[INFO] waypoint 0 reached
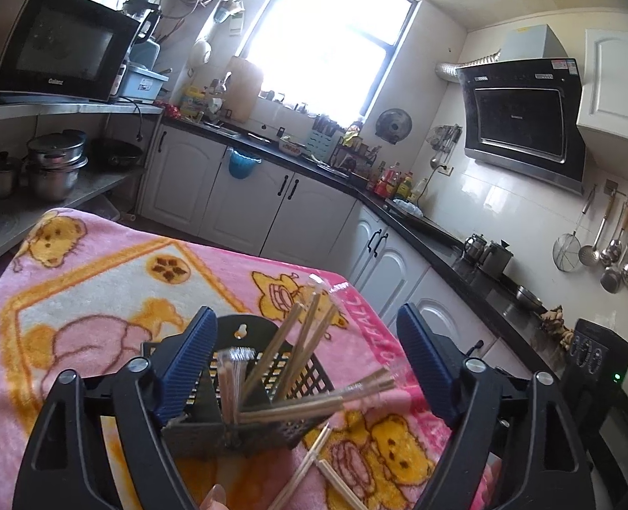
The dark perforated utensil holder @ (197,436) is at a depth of 0.17 m.
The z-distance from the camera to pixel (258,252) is 1.65 m.
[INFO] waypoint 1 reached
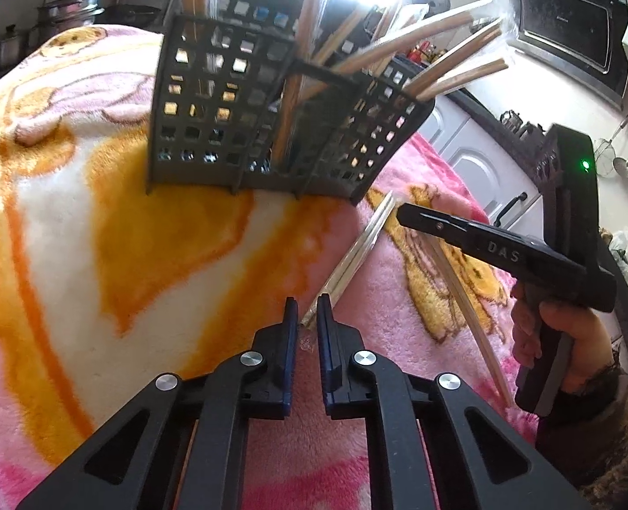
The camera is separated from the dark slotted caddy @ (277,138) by 0.16 m.
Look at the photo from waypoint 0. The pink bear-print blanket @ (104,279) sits 0.35 m from the camera.
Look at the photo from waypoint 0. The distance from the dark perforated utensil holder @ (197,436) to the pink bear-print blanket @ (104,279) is 0.32 m.
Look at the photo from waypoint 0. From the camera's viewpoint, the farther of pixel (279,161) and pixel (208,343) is pixel (279,161).
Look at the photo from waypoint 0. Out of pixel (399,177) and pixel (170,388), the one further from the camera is pixel (399,177).
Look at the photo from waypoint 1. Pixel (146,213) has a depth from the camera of 0.13 m.
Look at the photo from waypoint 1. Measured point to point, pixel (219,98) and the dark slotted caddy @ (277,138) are 0.05 m apart.
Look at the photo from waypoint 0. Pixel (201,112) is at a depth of 1.40 m.
